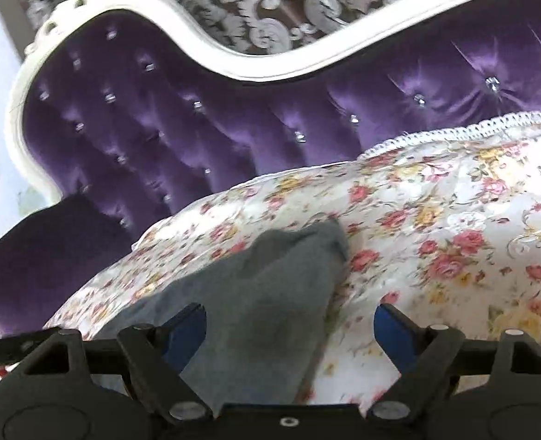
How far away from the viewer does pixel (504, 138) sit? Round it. ~27 centimeters.
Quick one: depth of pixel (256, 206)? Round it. ~41 centimeters.
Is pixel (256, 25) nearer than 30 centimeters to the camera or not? No.
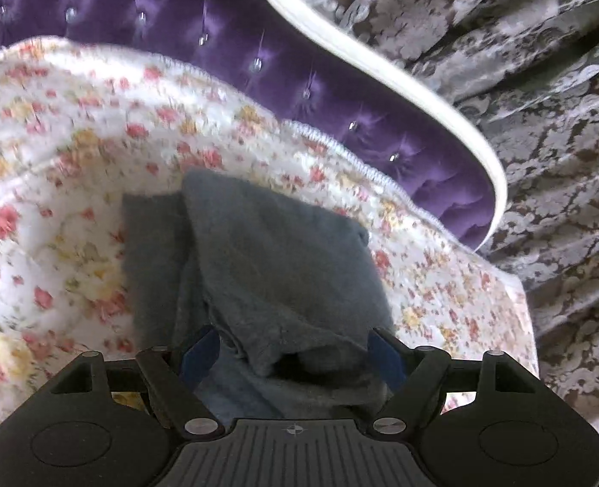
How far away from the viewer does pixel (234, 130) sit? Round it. ~33 centimeters.
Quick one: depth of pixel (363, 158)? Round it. ~50 centimeters.
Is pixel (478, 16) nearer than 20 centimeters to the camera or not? No.
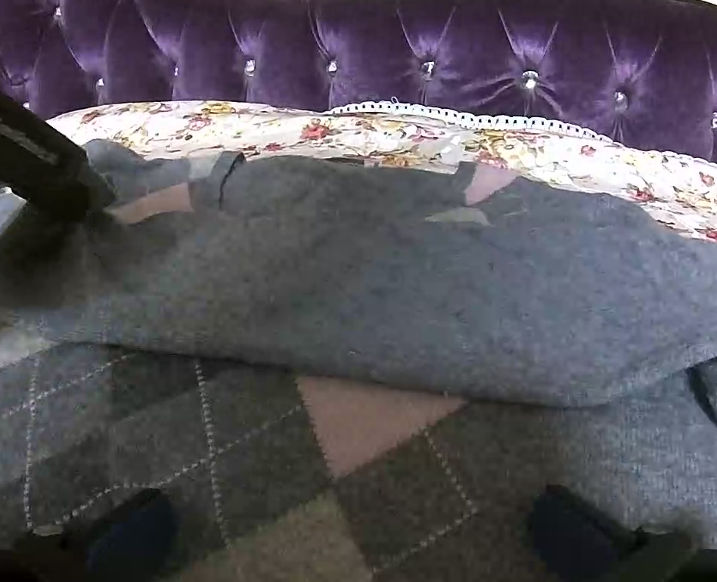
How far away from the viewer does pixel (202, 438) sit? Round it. ~14 centimeters.
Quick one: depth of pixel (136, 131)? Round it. ~44 centimeters.
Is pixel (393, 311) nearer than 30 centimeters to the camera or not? Yes.
